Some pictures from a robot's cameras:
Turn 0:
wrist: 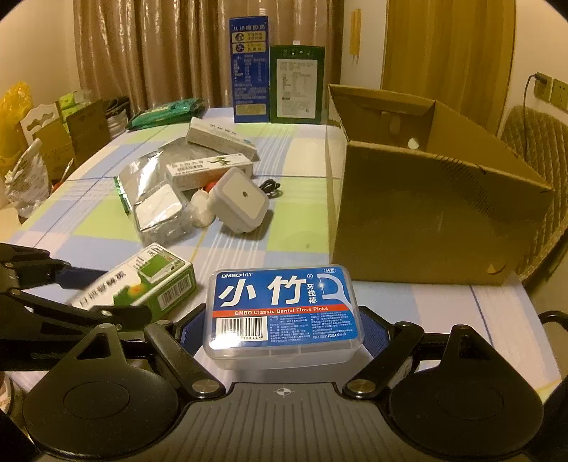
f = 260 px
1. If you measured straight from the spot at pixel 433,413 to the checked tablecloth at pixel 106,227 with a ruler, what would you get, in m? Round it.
about 0.38 m
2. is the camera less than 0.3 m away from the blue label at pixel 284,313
yes
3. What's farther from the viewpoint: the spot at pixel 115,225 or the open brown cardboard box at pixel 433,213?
the spot at pixel 115,225
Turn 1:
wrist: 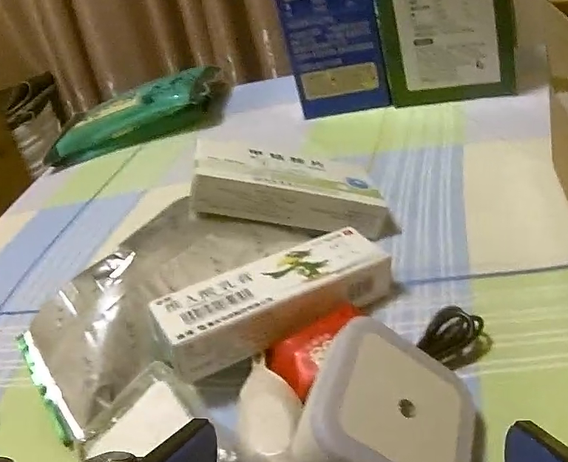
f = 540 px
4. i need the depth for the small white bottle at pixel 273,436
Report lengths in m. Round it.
about 0.22 m
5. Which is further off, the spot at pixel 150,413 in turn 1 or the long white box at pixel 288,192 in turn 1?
the long white box at pixel 288,192 in turn 1
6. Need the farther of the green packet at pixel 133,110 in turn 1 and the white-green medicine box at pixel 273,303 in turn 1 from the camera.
the green packet
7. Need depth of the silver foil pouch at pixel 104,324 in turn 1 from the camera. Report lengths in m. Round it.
about 0.28 m
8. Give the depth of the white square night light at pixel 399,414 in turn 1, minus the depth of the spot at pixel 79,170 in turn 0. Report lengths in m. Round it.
-0.28 m
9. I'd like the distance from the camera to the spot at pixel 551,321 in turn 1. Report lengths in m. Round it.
about 0.25 m
